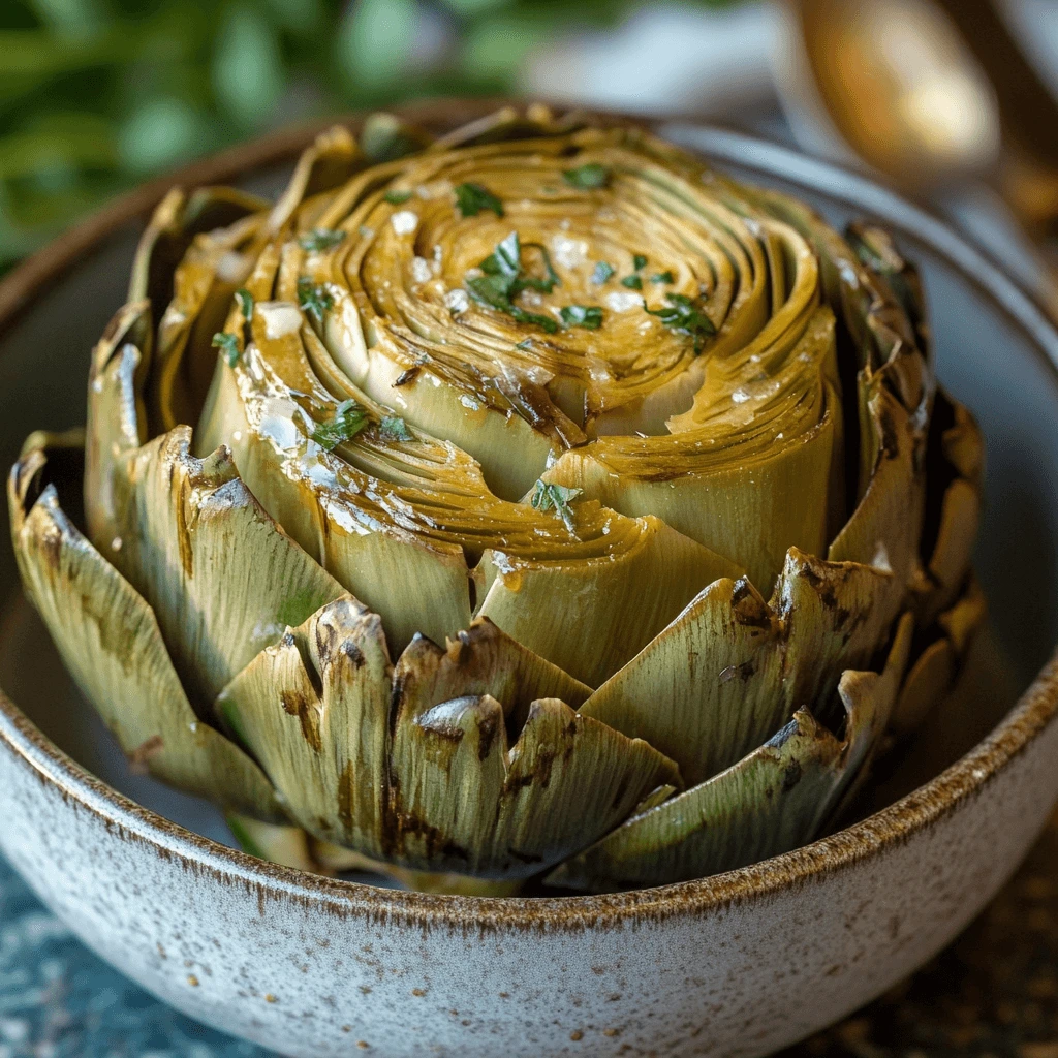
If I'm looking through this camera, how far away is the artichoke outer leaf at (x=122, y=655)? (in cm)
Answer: 24.4 centimetres.
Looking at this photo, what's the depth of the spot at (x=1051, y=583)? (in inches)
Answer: 11.2 inches.
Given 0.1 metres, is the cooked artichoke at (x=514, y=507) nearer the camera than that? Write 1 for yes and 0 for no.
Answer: 0
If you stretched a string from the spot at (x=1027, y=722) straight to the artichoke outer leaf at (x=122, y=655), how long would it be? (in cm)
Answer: 10.2 centimetres.
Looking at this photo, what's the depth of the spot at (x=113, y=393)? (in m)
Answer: 0.250 metres.
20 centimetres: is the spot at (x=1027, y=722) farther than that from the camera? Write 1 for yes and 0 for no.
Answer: 1
